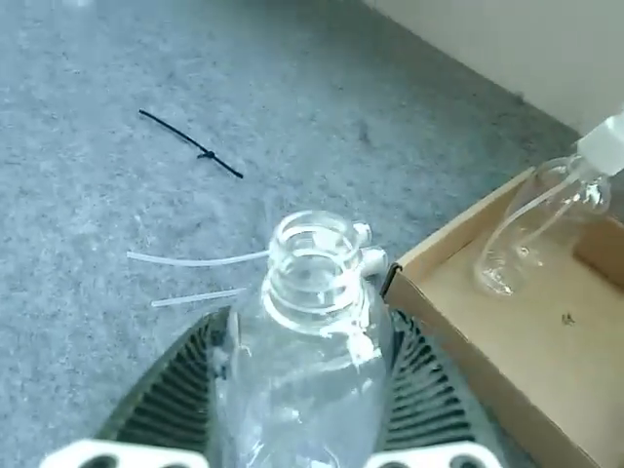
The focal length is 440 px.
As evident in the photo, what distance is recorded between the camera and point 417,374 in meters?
0.096

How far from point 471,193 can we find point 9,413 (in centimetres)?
31.8

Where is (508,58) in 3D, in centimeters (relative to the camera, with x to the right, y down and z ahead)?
(18.6, -17.6, 44.3)

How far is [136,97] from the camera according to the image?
36.2cm

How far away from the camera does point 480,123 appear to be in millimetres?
408

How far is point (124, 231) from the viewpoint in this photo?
27.4 cm

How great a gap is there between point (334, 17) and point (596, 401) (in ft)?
1.486

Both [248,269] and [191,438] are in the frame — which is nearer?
[191,438]

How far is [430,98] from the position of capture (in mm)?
423

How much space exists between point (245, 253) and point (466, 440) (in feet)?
0.700

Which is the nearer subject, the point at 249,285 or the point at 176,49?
the point at 249,285

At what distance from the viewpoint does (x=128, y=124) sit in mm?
340

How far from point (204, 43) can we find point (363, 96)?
0.165 meters

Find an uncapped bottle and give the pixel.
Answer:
(312, 283)

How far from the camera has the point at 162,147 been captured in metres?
0.328

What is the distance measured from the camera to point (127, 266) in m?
0.259

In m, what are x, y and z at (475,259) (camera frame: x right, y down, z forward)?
(0.103, 0.017, 0.297)

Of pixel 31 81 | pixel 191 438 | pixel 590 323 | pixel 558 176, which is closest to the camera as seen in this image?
pixel 191 438

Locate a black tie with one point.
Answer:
(210, 154)
